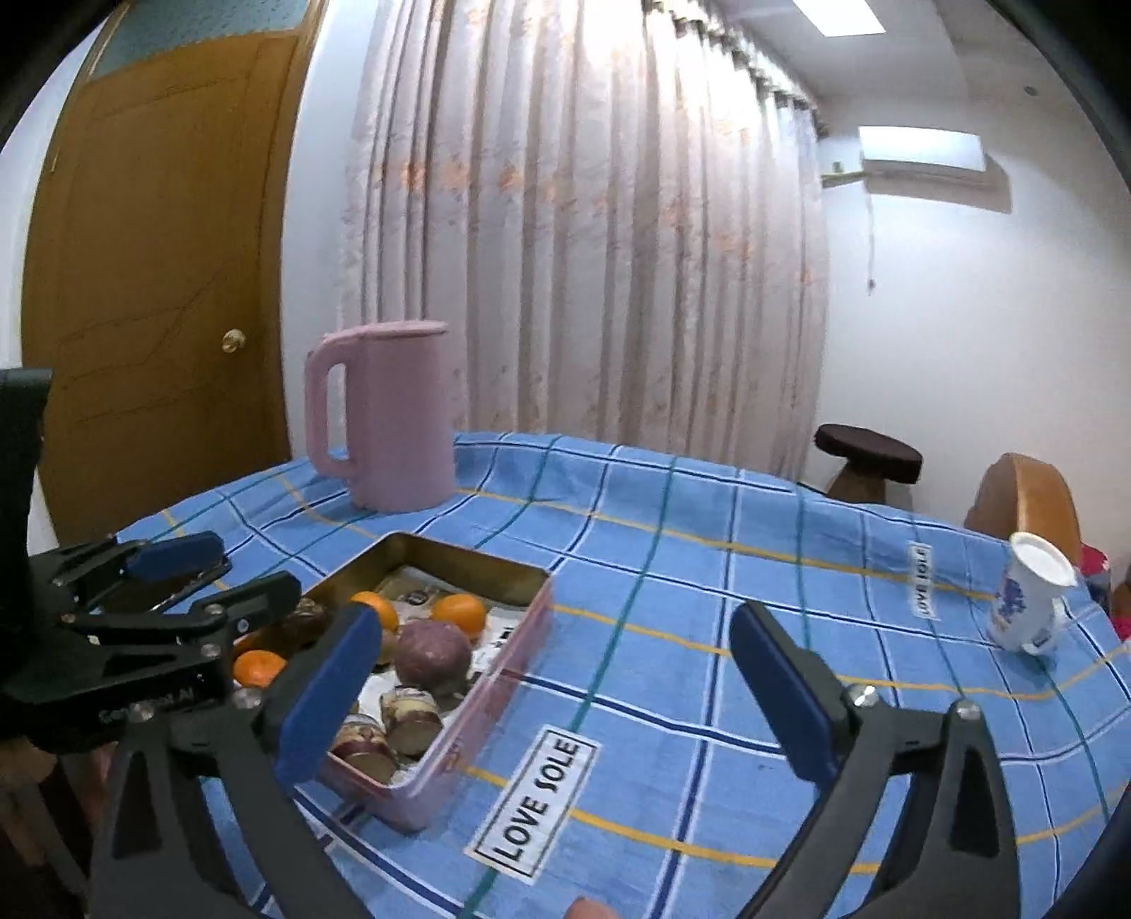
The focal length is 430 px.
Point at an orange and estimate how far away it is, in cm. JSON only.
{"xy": [465, 611], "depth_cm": 28.9}
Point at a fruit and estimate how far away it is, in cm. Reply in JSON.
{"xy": [253, 668], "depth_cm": 19.3}
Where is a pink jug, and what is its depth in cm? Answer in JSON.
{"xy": [398, 467], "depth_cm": 47.8}
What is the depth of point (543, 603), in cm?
29.1
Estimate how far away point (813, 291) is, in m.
1.955
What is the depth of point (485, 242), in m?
1.054
